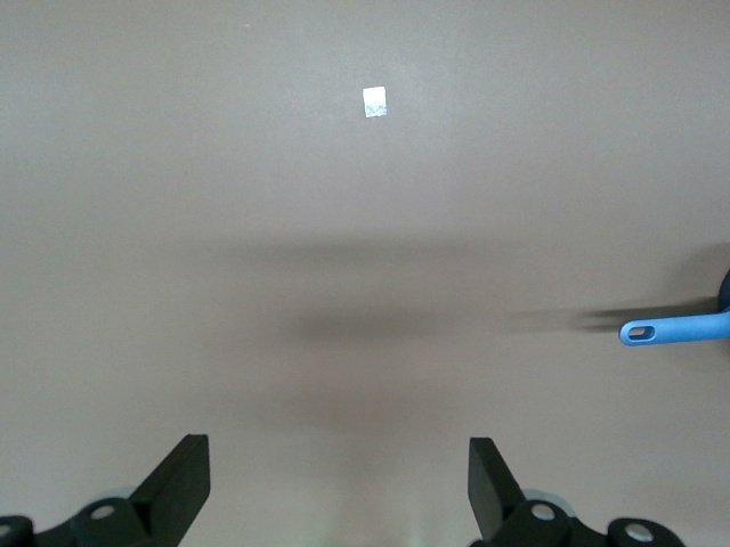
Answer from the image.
estimated depth of the surface at (139, 328): 23in.
estimated depth of the surface at (31, 55): 19in.
camera-to-surface at (566, 194) distance: 21in.
3D dist the surface at (573, 254) to the surface at (107, 400): 26in.
